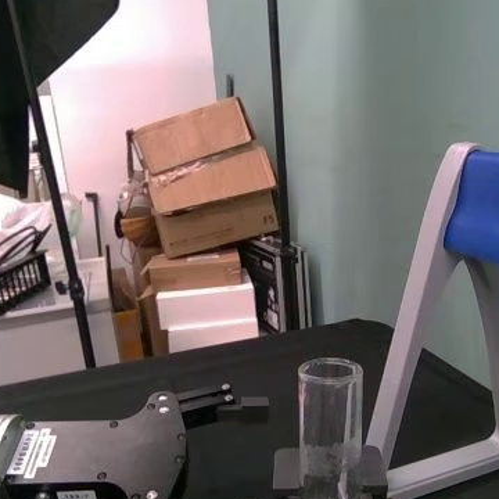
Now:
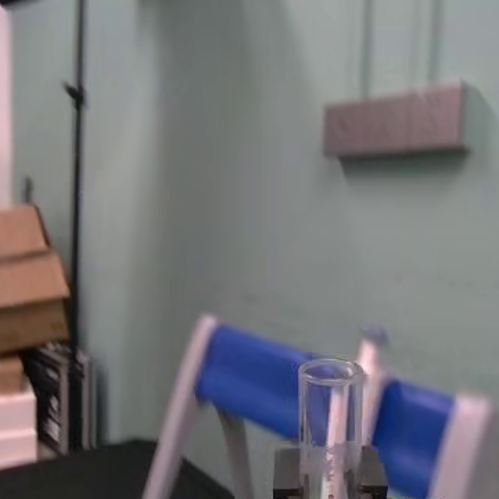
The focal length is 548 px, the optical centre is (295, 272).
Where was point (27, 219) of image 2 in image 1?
[231, 112]
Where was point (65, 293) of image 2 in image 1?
[273, 184]
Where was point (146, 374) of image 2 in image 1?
[358, 261]
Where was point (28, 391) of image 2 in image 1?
[247, 282]
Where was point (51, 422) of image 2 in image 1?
[270, 311]
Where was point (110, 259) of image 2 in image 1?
[314, 144]
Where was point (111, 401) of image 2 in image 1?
[324, 290]
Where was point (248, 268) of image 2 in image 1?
[474, 126]
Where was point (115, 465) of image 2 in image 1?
[337, 344]
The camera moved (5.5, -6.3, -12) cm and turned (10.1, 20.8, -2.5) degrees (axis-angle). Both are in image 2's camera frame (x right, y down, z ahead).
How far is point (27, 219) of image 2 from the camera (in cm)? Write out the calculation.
Same point in image 1: (231, 112)
Lens distortion: small
Corrected for the turn = (231, 112) rotated by (-10.1, -20.8, 2.5) degrees = (23, 194)
Disparity in y = 194 − 219 = -25 px
Pixels from centre = 194 − 272 = -78 px
Depth = (focal length × move down − pixels from centre × move ahead) / disparity = (548 × (-6.3) − (-78) × (-12)) / (-25) = (-3452.4 − 936) / (-25) = -4388.4 / (-25) = 175.5 cm
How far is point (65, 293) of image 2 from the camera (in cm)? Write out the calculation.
Same point in image 1: (273, 184)
Lens distortion: small
Corrected for the turn = (273, 184) rotated by (-10.1, -20.8, 2.5) degrees = (65, 274)
Disparity in y = 274 − 293 = -19 px
Pixels from centre = 274 − 272 = 2 px
Depth = (focal length × move down − pixels from centre × move ahead) / disparity = (548 × (-6.3) − 2 × (-12)) / (-19) = (-3452.4 − (-24)) / (-19) = -3428.4 / (-19) = 180.4 cm
